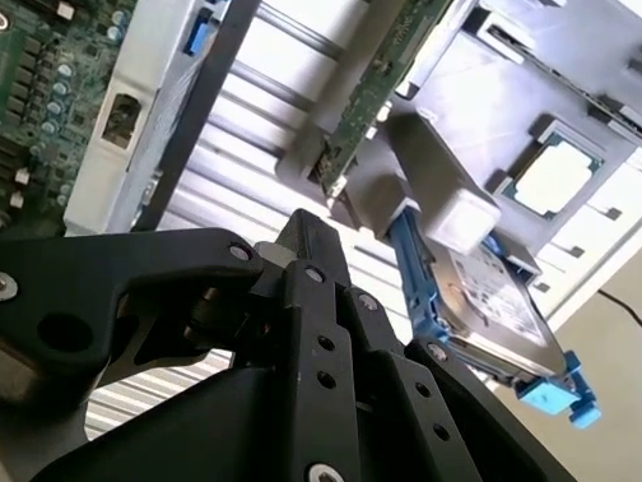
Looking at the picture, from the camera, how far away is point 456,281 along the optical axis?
304mm

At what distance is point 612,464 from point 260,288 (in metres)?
2.408

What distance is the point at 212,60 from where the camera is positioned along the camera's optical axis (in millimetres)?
315

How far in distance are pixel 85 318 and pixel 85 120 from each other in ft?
0.975

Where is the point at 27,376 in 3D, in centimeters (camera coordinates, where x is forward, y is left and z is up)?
(6.1, 3.7, -1.7)

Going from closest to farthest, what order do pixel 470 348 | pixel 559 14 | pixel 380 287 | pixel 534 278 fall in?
pixel 470 348 < pixel 559 14 < pixel 534 278 < pixel 380 287

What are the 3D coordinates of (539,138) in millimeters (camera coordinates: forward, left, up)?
(353, -148, 70)

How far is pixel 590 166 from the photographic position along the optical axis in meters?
0.363

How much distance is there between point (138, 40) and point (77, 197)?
0.219 feet

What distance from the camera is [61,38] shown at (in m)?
0.301

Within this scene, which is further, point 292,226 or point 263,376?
point 292,226

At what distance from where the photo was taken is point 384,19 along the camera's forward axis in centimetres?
32.1

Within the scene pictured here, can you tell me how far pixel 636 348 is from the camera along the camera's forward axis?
5.665 feet

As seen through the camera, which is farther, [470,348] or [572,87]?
[572,87]

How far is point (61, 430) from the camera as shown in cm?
6.5

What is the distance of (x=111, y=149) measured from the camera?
186mm

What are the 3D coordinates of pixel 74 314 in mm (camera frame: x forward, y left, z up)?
(70, 35, -11)

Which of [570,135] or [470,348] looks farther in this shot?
[570,135]

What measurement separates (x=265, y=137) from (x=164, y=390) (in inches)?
11.16

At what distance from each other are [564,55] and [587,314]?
1505 mm

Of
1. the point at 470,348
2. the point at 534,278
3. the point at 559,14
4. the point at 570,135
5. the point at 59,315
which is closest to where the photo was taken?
the point at 59,315

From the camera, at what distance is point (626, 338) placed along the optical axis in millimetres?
1700
